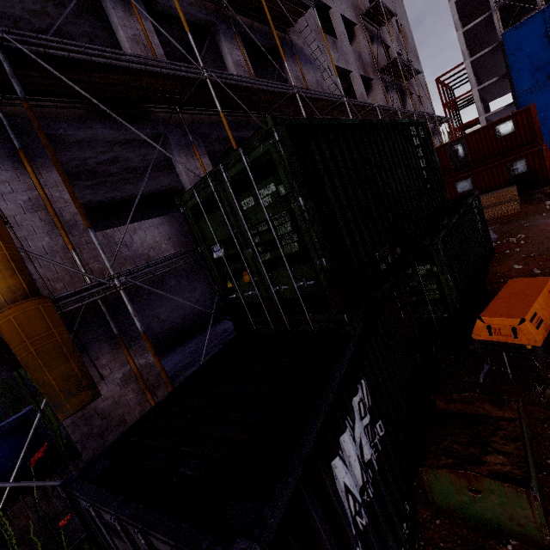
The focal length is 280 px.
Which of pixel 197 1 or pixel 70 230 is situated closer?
pixel 70 230

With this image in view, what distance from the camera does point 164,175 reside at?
12.5 m

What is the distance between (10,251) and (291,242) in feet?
9.72

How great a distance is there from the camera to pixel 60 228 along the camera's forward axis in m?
5.44

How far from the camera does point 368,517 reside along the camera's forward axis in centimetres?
248

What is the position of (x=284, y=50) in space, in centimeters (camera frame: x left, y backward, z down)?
(-42, -1280, -1046)

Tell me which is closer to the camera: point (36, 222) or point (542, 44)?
point (36, 222)

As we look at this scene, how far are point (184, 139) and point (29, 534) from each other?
357 inches

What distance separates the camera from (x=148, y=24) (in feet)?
26.0

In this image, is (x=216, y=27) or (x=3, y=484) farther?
(x=216, y=27)

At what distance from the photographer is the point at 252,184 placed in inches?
139

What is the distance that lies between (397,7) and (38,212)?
42.7m

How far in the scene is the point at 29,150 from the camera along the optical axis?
5516 mm

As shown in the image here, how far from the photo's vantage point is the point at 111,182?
10.8 metres

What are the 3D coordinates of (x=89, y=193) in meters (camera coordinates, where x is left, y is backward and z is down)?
(7.44, -11.05, -3.26)

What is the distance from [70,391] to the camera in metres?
2.61

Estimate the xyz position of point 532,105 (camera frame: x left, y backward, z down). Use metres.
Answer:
(-16.74, -17.89, -11.04)

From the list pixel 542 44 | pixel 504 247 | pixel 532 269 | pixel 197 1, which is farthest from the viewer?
pixel 542 44

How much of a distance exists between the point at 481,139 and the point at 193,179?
2227 centimetres

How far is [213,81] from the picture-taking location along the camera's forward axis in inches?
291

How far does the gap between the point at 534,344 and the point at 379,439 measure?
10.5 ft

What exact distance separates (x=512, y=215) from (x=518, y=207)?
429 millimetres

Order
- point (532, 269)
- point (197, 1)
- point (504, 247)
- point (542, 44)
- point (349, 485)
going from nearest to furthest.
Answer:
point (349, 485), point (532, 269), point (197, 1), point (504, 247), point (542, 44)
